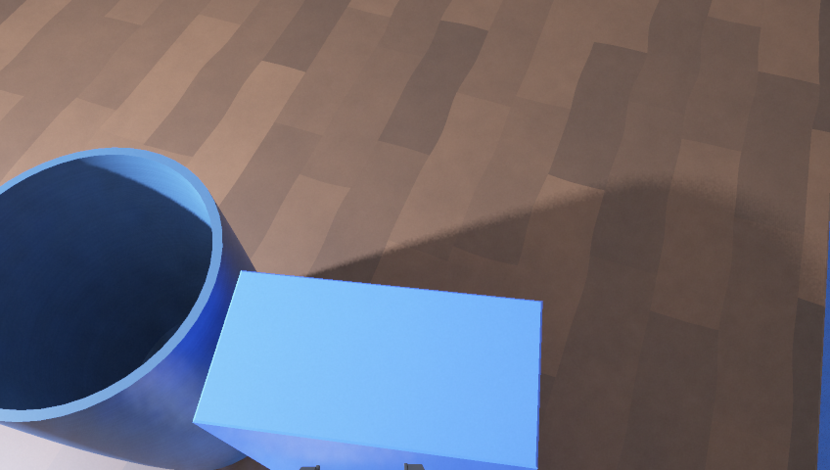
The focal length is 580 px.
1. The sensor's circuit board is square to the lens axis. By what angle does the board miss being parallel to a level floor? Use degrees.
31
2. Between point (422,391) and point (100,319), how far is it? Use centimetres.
25.2
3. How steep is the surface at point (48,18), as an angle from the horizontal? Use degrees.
0
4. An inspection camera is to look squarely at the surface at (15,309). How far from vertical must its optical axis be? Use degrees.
89
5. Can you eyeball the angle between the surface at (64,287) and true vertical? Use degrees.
2
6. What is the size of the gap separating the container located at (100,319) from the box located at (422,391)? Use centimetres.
1.3
